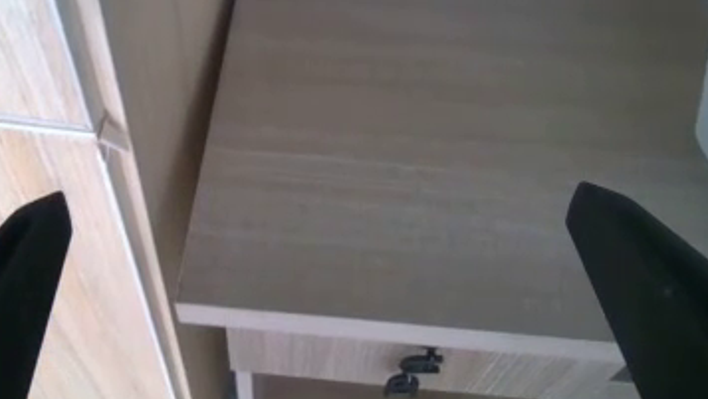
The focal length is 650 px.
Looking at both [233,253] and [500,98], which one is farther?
[500,98]

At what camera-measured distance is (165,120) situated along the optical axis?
17.49 inches

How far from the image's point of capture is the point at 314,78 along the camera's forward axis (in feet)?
1.791

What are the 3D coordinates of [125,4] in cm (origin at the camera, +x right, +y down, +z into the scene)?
(-11.9, -10.1, 33.6)

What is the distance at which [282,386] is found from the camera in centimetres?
98.5

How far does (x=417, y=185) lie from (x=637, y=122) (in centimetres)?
19.6

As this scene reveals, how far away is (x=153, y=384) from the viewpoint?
64.2 centimetres

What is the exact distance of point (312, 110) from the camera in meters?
0.524

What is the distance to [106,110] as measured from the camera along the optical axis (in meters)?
0.349

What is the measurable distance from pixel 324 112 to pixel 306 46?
0.078 m

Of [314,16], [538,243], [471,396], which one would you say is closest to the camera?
[538,243]

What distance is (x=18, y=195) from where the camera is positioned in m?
0.389

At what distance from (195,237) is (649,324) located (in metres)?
0.359

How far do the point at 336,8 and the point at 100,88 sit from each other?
0.312 metres

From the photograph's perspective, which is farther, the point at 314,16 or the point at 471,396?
the point at 471,396

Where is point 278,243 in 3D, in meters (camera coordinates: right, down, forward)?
(-0.051, 0.030, 0.444)

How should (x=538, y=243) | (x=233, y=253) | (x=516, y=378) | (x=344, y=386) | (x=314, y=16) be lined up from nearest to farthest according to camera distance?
(x=233, y=253)
(x=538, y=243)
(x=516, y=378)
(x=314, y=16)
(x=344, y=386)

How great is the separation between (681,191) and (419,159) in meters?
0.192

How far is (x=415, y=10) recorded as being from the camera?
615mm

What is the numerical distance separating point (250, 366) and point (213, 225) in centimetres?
14.4

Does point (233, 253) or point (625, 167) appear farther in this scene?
point (625, 167)

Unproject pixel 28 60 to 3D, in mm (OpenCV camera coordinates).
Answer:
(-156, -67, 301)

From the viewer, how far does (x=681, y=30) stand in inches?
25.29
